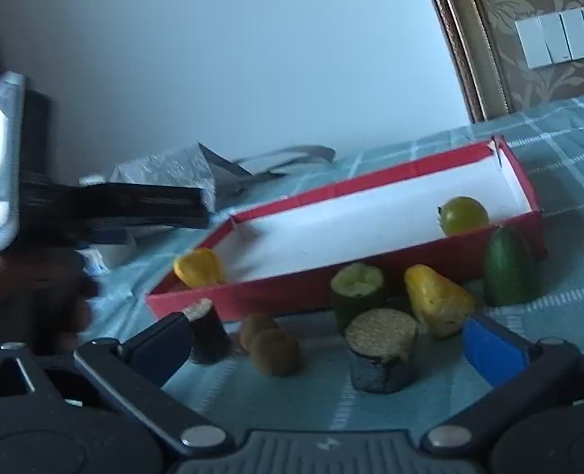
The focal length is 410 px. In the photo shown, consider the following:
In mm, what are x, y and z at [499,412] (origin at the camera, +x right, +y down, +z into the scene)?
(34, 31, 61)

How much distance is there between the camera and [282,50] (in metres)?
0.818

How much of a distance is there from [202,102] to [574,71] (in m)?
0.789

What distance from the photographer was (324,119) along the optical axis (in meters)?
0.851

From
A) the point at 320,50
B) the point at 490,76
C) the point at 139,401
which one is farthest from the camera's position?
the point at 320,50

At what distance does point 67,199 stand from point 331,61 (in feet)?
2.282

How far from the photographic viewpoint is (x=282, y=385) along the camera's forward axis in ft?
0.774

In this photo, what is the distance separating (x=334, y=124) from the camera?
848 mm

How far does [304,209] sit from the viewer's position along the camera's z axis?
0.470 meters

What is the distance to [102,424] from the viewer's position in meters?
0.058

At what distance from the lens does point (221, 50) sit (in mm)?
860

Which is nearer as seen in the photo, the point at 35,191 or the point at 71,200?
the point at 35,191

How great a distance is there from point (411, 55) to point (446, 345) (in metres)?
0.681

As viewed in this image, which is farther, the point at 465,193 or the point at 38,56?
the point at 38,56

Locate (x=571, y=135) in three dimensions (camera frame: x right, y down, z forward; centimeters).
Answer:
(32.2, -11.4, 39.8)

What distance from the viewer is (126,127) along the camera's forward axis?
3.361 feet

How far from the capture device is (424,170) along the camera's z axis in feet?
1.355

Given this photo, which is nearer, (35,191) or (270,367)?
(35,191)

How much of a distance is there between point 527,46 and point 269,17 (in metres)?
0.519

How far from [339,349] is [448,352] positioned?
0.224 ft

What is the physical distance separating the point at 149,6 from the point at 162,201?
0.855 metres

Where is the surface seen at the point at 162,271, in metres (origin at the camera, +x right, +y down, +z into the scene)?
(-0.163, 0.044, 0.511)

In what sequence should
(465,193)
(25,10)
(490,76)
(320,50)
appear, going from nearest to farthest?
1. (465,193)
2. (490,76)
3. (320,50)
4. (25,10)
